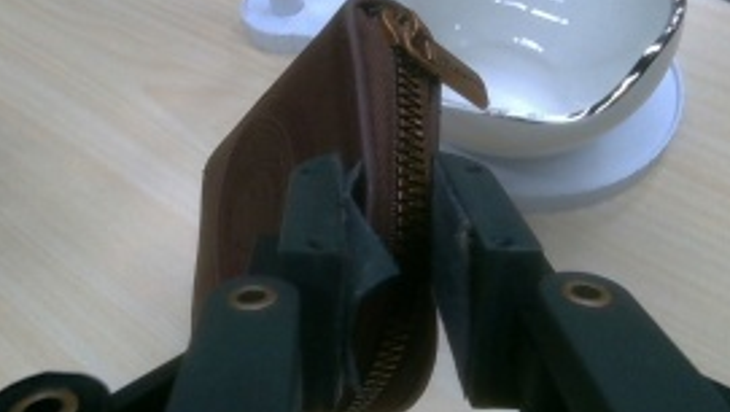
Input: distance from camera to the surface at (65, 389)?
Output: Around 6.0 cm.
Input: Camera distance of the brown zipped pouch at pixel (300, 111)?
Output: Around 14.7 cm.
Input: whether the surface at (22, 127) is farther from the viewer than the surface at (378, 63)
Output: Yes.
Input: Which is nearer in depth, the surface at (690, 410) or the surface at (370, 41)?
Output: The surface at (690, 410).
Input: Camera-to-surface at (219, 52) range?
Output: Around 35.2 cm.
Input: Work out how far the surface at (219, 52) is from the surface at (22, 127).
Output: Around 12.2 cm.
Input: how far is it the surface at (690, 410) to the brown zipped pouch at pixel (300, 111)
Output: Around 11.1 cm.
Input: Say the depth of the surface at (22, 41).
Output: Around 36.0 cm.
